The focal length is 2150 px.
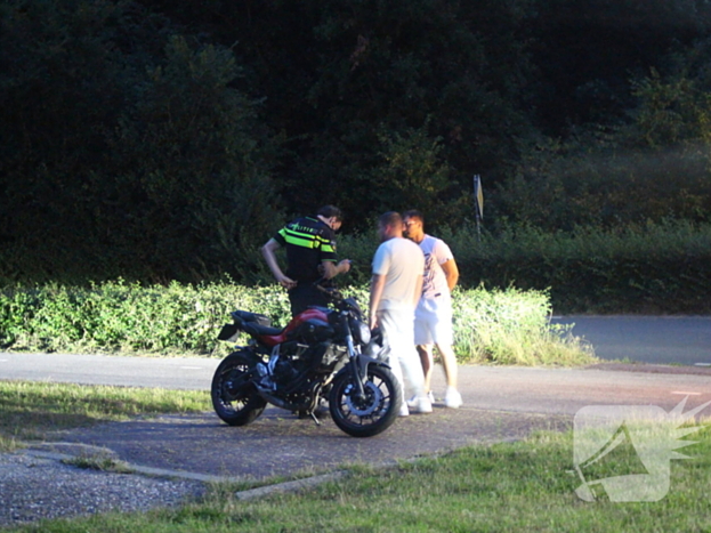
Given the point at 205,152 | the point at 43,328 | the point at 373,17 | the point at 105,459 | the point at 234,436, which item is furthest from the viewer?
the point at 373,17

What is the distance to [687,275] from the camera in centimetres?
4767

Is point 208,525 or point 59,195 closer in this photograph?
point 208,525

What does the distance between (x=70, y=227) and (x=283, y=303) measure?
36616mm

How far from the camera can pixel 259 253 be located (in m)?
60.1

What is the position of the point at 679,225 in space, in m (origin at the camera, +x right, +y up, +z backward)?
(8.00, 1.01, -53.10)

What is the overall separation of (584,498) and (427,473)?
6.14 ft

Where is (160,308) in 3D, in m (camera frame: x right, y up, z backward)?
(-3.11, -0.67, -34.25)

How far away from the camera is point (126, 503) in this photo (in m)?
12.7

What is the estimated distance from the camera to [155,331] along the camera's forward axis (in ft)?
112

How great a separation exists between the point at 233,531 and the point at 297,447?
543 centimetres

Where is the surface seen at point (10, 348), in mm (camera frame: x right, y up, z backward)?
(-5820, -1387, -36336)

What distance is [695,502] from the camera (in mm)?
11815

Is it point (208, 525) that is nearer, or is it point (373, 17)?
point (208, 525)

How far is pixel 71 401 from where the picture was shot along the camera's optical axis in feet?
71.2

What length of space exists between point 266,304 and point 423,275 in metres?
13.1

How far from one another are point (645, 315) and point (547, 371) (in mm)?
21004

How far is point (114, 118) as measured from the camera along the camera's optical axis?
7043cm

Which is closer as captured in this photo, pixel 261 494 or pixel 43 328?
pixel 261 494

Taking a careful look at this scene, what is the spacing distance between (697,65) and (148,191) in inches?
837

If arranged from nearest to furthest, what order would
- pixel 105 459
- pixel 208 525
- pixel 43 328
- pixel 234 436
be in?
pixel 208 525 < pixel 105 459 < pixel 234 436 < pixel 43 328

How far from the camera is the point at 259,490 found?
13210mm

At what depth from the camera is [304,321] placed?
60.6ft
